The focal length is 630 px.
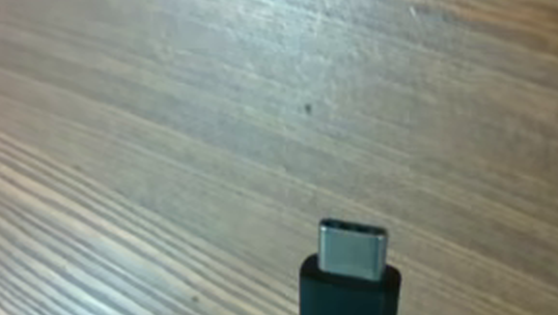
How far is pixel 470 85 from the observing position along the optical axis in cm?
22.7

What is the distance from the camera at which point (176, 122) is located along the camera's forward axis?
28.6cm

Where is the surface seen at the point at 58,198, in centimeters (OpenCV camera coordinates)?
(-10.7, 2.1, 31.9)

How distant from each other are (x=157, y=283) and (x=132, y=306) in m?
0.020

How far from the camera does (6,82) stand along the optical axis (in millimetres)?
332

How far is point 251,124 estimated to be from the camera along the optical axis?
26.8 centimetres

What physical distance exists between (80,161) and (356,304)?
256 mm

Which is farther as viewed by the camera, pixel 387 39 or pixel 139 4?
pixel 139 4

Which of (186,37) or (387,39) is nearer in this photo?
(387,39)

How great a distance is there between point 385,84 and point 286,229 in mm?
72

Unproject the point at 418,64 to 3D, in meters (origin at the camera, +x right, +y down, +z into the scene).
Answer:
(0.053, -0.035, 0.235)

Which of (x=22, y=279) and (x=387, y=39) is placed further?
(x=22, y=279)

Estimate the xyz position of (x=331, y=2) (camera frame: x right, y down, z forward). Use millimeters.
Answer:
(21, -60, 251)

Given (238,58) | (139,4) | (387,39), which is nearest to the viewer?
(387,39)

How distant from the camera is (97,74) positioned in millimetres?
305

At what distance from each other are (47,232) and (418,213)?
0.190 meters

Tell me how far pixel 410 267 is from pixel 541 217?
0.173ft

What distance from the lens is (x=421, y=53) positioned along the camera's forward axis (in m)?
0.235

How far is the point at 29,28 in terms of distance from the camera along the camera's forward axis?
0.324 meters

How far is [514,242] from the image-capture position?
21.9cm

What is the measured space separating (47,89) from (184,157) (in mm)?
85

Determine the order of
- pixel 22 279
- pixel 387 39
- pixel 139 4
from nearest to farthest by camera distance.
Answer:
pixel 387 39, pixel 139 4, pixel 22 279

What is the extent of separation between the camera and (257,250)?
26.8 cm
